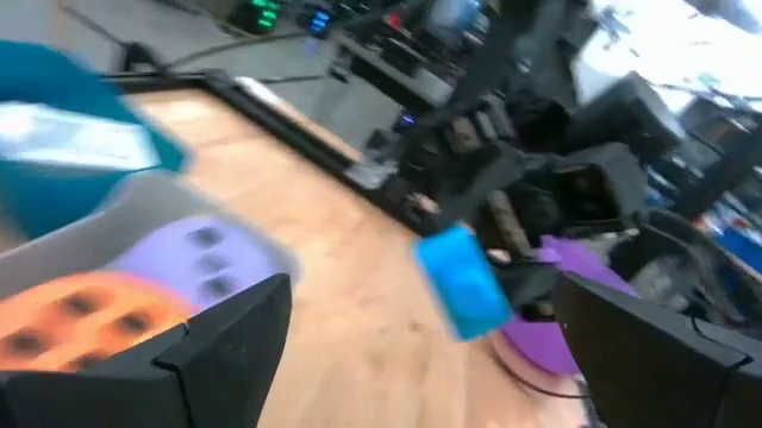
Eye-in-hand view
To blur out the orange dotted die located at (86, 315) for privacy, which half of the image can stay sharp, left or right?
right
Would a small pan to the right move the blue bin located at (51, 195) closer to the edge of the picture?
yes
